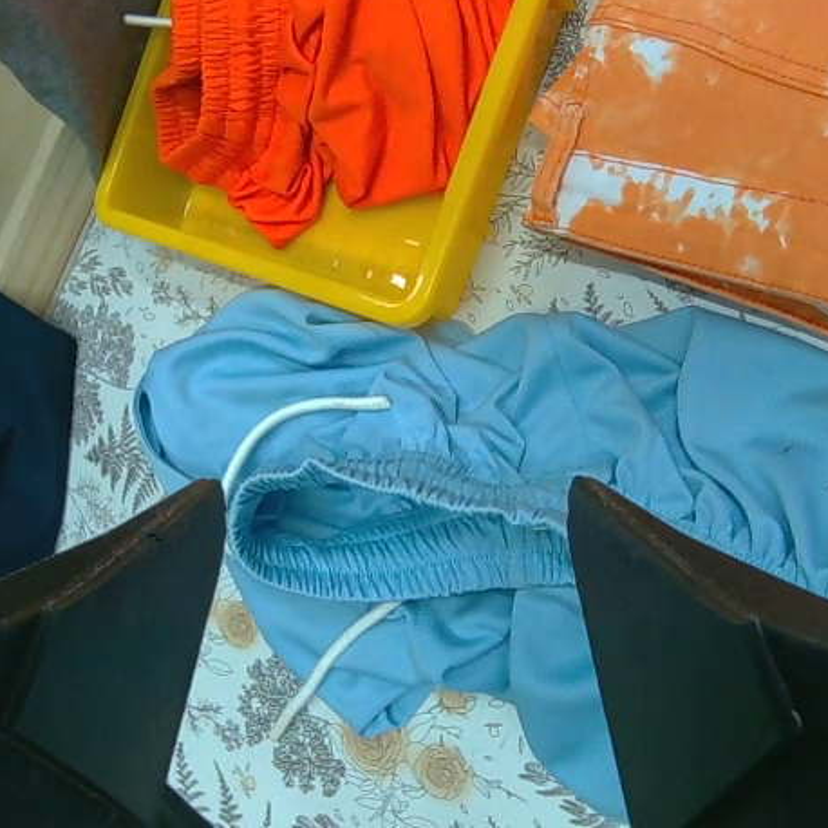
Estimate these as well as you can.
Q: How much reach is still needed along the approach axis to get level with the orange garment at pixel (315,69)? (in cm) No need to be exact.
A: 28
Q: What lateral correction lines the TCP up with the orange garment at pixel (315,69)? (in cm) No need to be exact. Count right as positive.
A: -4
